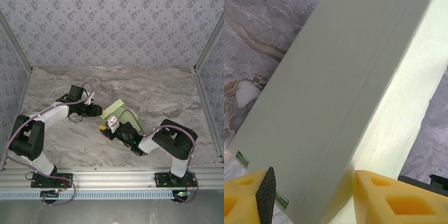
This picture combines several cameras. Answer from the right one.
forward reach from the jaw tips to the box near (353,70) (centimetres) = 4.0
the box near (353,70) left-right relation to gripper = right
